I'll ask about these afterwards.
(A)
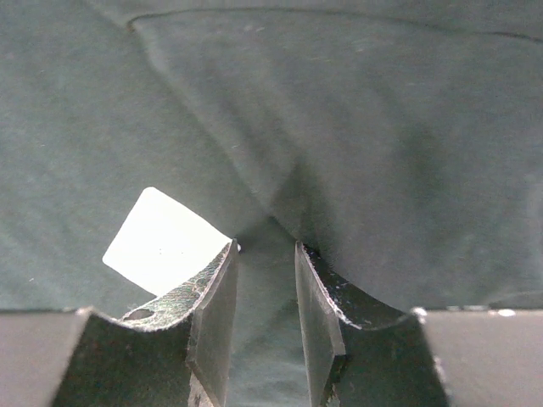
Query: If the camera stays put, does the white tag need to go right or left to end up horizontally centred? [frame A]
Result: Right
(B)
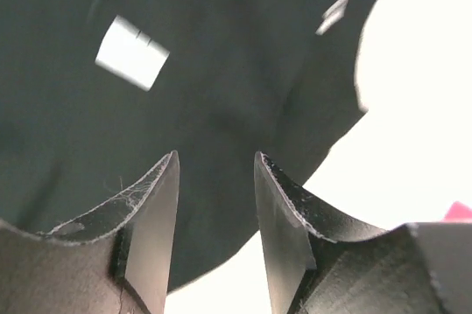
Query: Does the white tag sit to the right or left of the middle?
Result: Left
